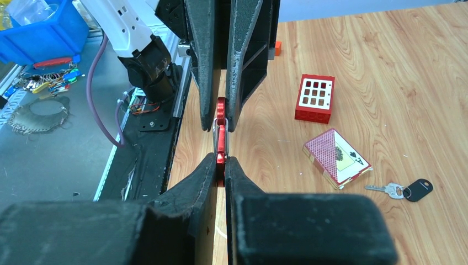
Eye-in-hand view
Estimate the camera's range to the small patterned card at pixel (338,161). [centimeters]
38.3 centimeters
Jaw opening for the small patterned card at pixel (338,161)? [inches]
3.6 inches
